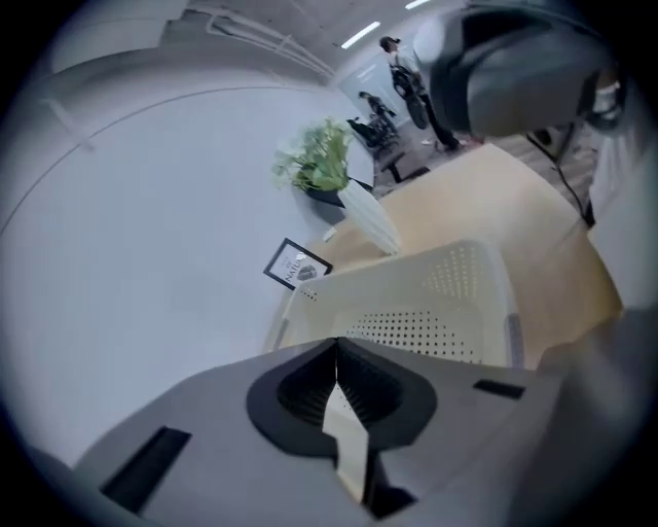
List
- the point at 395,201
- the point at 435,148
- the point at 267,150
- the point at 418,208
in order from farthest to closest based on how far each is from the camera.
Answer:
the point at 435,148
the point at 267,150
the point at 395,201
the point at 418,208

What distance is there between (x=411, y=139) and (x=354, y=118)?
1.29 m

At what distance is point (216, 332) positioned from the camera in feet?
1.56

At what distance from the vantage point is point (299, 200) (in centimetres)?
100.7

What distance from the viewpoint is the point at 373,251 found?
49.4 cm

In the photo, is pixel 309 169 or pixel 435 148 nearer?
pixel 309 169

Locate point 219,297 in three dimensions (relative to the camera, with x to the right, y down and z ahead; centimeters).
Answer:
(-43.2, 13.7, 51.9)

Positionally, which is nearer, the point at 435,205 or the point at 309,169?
the point at 309,169

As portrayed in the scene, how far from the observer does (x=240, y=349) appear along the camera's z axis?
51.4cm

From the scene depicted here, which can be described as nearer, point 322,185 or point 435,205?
point 322,185

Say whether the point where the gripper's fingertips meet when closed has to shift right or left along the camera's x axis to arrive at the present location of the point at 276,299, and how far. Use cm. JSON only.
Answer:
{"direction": "left", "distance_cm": 26.6}

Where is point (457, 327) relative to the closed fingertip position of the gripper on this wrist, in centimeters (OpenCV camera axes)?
(19.4, 5.1, 8.8)

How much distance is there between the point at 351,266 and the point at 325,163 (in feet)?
1.17

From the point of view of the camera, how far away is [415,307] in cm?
27.5

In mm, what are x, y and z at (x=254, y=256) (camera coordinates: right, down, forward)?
(-353, -27, 674)

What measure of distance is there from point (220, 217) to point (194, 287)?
1.056 feet

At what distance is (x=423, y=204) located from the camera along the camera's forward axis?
15.98 inches

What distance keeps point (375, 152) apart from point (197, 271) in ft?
11.20

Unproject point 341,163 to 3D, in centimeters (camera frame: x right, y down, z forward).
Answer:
(2.1, -19.2, 27.0)

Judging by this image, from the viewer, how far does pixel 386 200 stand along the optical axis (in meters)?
0.57

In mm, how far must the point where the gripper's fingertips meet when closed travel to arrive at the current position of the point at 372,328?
244

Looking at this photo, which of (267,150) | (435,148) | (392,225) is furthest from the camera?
(435,148)

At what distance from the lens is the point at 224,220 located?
0.61 meters

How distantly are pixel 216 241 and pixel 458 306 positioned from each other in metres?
0.79

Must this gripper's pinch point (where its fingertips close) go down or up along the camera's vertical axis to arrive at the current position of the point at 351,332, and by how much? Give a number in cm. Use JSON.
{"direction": "down", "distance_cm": 11.8}

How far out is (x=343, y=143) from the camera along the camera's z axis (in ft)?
0.83

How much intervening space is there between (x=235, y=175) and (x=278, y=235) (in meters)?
0.40
